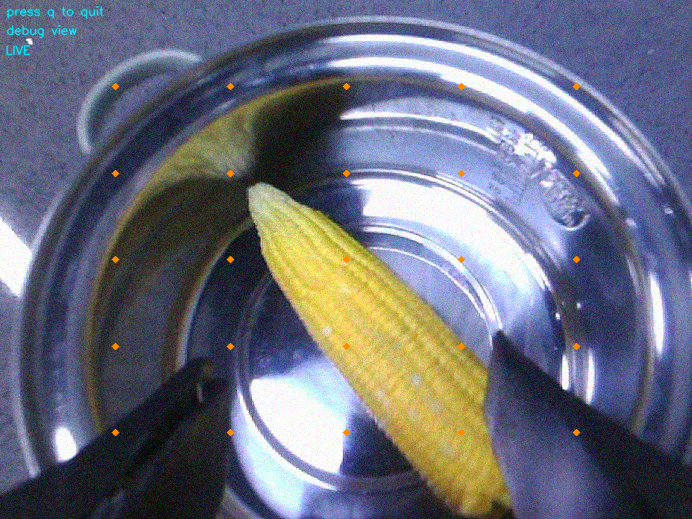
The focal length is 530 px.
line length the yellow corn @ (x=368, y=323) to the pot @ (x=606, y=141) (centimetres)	11
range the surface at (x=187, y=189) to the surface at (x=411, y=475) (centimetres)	16
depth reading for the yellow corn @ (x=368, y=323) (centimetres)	22
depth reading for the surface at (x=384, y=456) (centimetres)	25
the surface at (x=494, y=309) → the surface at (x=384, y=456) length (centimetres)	9
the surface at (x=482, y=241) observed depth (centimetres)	27
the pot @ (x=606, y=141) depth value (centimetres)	20
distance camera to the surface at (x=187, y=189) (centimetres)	24
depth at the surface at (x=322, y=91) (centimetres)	23
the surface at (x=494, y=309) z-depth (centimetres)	27
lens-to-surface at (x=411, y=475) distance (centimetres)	25
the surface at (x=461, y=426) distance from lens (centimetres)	19
